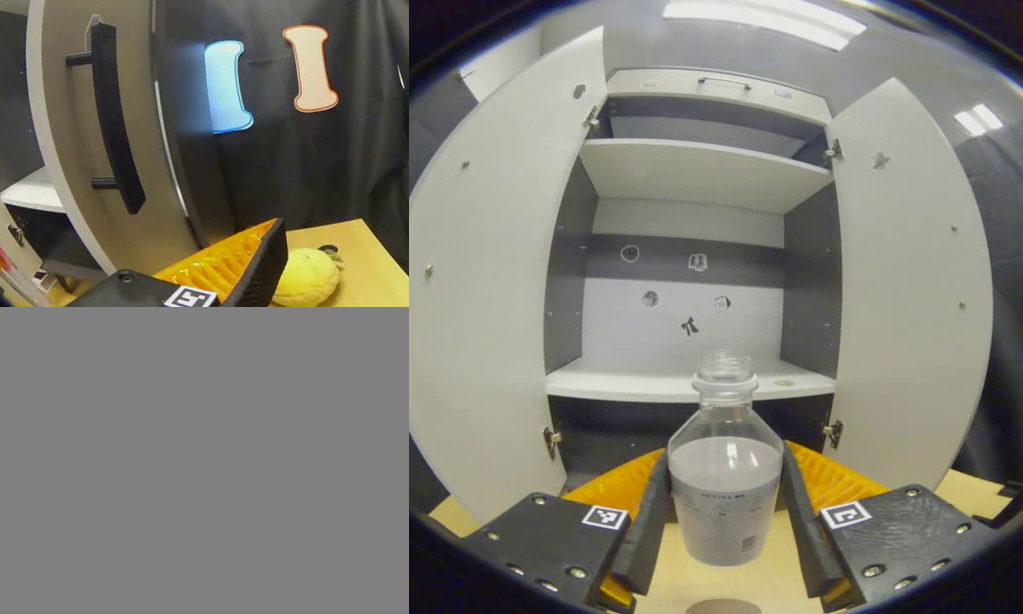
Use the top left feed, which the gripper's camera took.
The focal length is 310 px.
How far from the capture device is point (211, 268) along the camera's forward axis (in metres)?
0.119

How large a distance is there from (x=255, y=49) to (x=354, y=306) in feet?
2.714

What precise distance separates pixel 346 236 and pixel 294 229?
7.77 inches

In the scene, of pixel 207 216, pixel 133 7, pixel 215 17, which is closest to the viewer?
pixel 133 7

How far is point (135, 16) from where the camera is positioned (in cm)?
32.4

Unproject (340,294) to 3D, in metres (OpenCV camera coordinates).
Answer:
(0.257, 0.384, 0.577)

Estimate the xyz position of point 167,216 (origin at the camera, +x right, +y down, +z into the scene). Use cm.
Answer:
(-5.8, 9.7, 40.6)

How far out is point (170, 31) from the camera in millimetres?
394

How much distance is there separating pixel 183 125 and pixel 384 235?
0.942m

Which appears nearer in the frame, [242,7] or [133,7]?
[133,7]

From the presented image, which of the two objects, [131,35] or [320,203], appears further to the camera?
[320,203]

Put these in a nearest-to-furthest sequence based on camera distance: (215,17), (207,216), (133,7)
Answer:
1. (133,7)
2. (207,216)
3. (215,17)

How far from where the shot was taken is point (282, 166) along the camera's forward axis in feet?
3.001

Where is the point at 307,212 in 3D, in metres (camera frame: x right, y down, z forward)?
(0.326, 0.230, 0.950)

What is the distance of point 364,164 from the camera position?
91.4cm

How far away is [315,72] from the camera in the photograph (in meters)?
0.858

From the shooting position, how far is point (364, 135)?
0.896 metres

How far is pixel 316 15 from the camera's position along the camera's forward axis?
2.776 feet

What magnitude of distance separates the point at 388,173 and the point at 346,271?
48.6 centimetres

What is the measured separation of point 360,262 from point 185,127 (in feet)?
1.884

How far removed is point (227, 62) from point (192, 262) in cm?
79.8

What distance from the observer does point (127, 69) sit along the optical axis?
324mm

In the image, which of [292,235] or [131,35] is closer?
[131,35]
